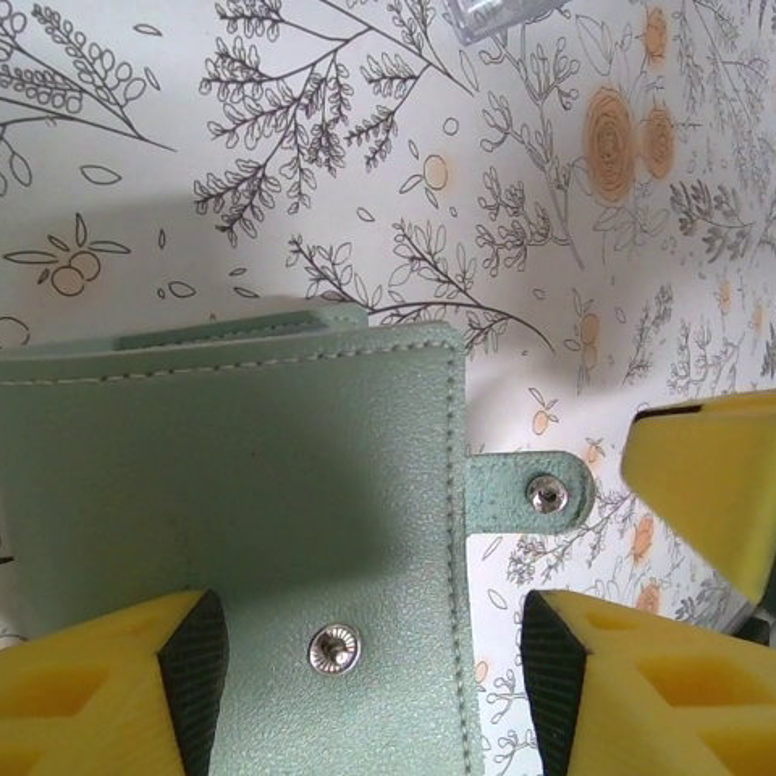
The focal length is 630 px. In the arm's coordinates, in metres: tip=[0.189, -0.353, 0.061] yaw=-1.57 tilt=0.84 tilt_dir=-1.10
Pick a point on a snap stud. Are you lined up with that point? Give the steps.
Snap stud: pixel (335, 652)
Going straight down, the gripper lands at: (313, 592)
Gap right in the picture ≈ 0.004 m
Gap up in the picture ≈ -0.012 m
Picture right, in the arm's axes = (cos(yaw), sin(yaw)) = (cos(-1.57), sin(-1.57)) = (0.001, -1.000)
Picture up, in the arm's axes = (-sin(yaw), cos(yaw)) = (1.000, 0.001)
Move = gap right × picture right + gap up × picture up = 0.004 × (0.001, -1.000) + (-0.012) × (1.000, 0.001) = (-0.012, -0.004) m
New position = tip + move = (0.189, -0.353) + (-0.012, -0.004) = (0.177, -0.357) m
Length of the move = √((-0.012)² + (-0.004)²) = 0.013 m
Lined up (within 0.02 m)? 0.013 < 0.02, so yes
